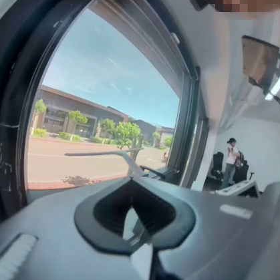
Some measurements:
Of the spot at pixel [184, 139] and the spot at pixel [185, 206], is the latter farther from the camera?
no

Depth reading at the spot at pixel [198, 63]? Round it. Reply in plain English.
The scene depth at the spot at pixel [198, 63] is 60 cm.

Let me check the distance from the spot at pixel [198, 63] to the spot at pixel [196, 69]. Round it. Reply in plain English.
The Euclidean distance from the spot at pixel [198, 63] to the spot at pixel [196, 69] measures 7 cm.

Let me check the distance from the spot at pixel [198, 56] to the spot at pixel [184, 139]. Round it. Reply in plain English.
The spot at pixel [184, 139] lies at a distance from the spot at pixel [198, 56] of about 60 cm.

